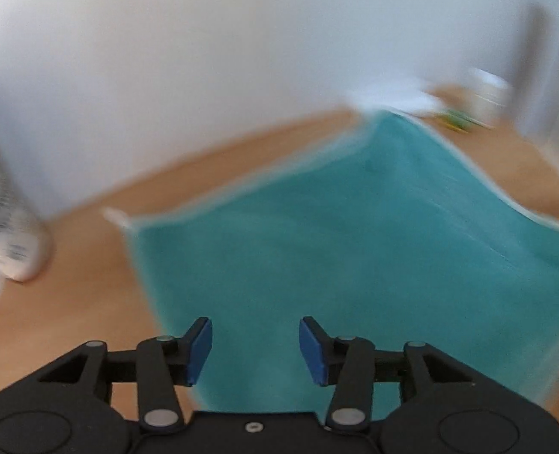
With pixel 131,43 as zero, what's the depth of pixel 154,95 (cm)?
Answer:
Around 4.6cm
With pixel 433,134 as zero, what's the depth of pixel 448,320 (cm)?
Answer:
Around -12.1cm
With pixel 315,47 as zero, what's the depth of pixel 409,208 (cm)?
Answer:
Around -4.9cm
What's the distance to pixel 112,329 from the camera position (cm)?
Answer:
Around 21.7cm
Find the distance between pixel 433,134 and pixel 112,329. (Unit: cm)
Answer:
Around 36.3cm
